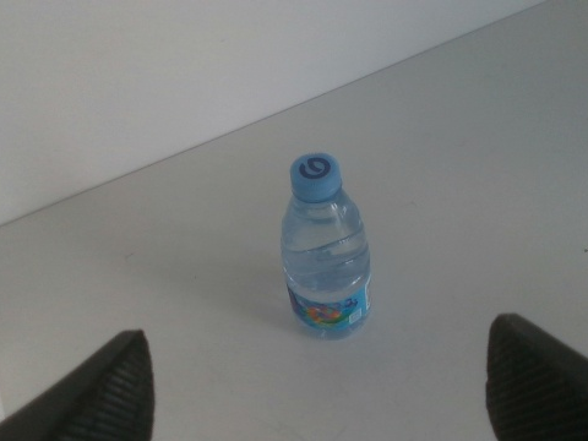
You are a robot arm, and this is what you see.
From this vantage point, how far off is the surface at (37,358)? [meters] A rough figure will do.
0.48

From this vantage point, how far off is the surface at (493,352)? [meters] A rough figure will do.
0.11

From this vantage point, how far off is the surface at (493,344)? [meters] A rough figure will do.
0.11

From this vantage point, how far off is the surface at (436,385)? [meters] A rough figure will do.
0.41

From this vantage point, how far off is the surface at (506,277)? [meters] A rough figure will do.
0.46

From this vantage point, how far off is the surface at (490,135)? [meters] A rough figure will do.
0.58

Roughly how far is the surface at (493,352) from the surface at (283,71) in the actual scene? [meters] A rough figure will do.
0.56

What's the z-distance of the surface at (283,71) from the camera? [meters] A rough figure will do.
0.63

